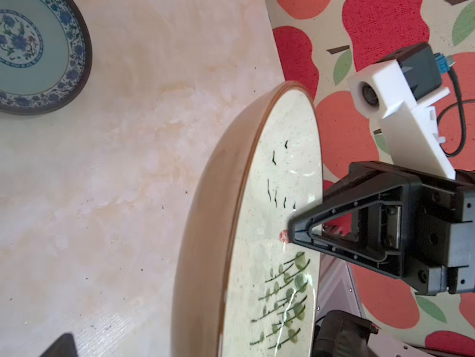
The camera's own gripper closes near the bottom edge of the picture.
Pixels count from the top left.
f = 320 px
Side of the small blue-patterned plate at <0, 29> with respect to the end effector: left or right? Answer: For the small blue-patterned plate at <0, 29>, it's left.
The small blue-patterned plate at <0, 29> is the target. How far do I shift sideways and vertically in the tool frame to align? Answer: It's 19.6 centimetres to the left and 5.5 centimetres up.
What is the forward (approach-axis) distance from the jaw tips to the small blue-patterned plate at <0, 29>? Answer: It's 27.4 centimetres.
